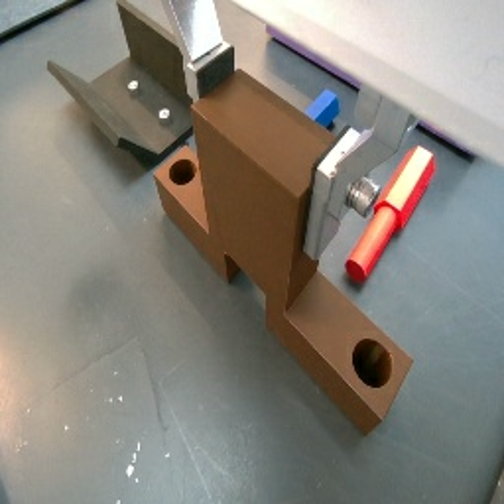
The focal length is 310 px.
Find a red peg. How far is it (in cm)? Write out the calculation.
Position in the image: (412, 178)
Opposite edges: (354, 277), (427, 151)
Size in the image = √((427 − 354)² + (277 − 151)²) = 146 px
Real size ≈ 9.8 cm
Distance = focal length × real size / size in the image = 310 × 9.8 / 146 = 20.8 cm
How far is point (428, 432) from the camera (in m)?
0.17
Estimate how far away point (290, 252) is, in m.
0.13
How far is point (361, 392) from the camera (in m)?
0.15
